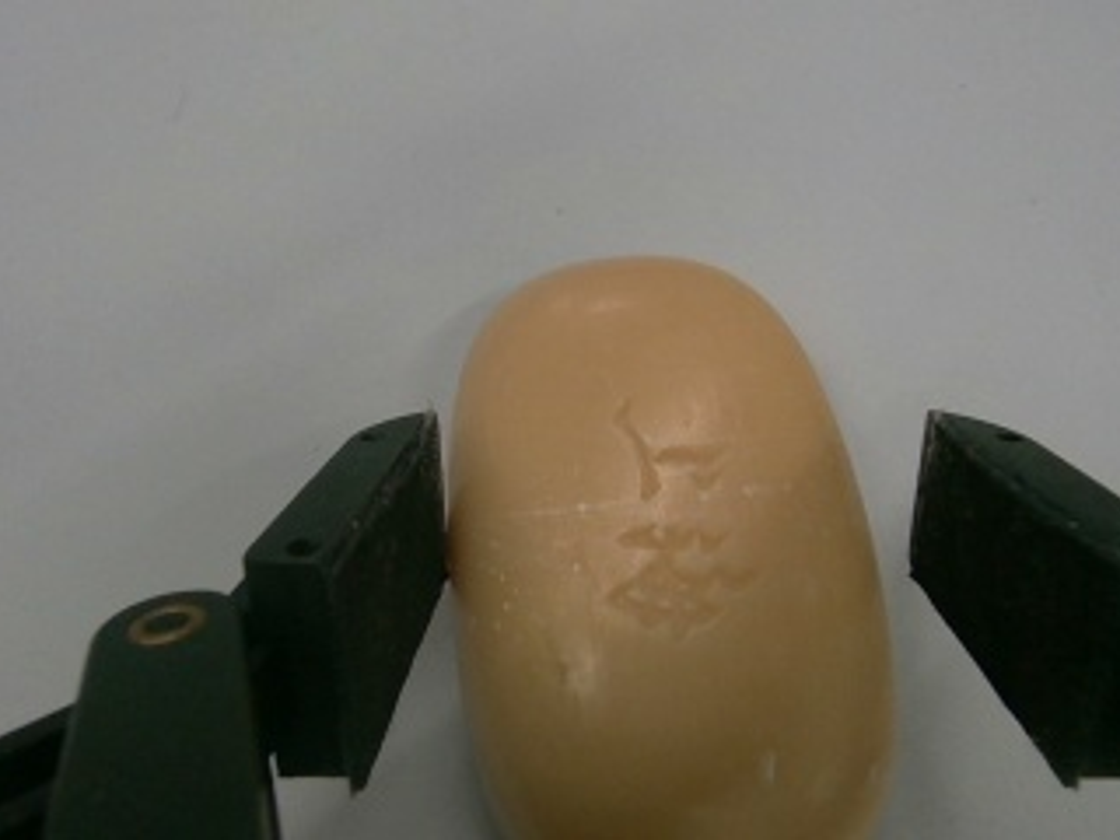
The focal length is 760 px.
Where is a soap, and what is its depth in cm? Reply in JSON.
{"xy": [677, 656], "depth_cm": 7.6}
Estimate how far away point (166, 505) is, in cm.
12.1
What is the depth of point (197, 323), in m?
0.134
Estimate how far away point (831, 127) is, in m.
0.156
